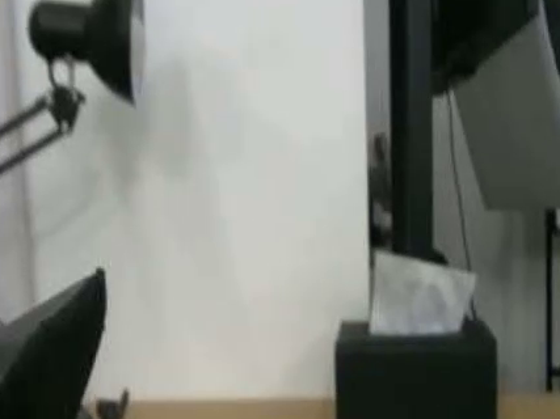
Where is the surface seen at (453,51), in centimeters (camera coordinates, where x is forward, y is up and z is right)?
(102.6, 18.4, 27.2)

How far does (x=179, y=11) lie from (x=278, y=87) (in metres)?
0.169

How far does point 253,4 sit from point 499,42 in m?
0.364

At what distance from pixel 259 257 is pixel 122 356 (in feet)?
0.817

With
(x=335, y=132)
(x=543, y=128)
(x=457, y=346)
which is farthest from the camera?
(x=543, y=128)

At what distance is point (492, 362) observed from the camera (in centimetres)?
76.3

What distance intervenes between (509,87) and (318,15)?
122.8 cm

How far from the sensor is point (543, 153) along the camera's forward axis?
1945mm

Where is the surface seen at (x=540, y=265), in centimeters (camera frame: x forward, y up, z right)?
(305.3, -20.2, 126.0)

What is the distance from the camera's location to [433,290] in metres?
0.813

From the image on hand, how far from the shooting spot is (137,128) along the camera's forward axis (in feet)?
3.254

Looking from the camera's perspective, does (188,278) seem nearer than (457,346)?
No

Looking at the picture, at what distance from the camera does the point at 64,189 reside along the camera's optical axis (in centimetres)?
101.0

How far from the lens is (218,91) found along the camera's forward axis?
38.33 inches

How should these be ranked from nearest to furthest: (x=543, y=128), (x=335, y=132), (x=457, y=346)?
(x=457, y=346) → (x=335, y=132) → (x=543, y=128)

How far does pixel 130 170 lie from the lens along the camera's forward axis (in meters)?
0.995

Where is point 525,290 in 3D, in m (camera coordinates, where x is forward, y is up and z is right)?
(3.068, -0.294, 1.193)

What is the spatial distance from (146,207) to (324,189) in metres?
0.273

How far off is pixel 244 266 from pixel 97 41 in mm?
320

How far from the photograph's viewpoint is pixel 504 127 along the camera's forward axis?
6.822 ft

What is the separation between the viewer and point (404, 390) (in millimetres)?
780

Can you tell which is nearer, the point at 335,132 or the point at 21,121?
the point at 21,121
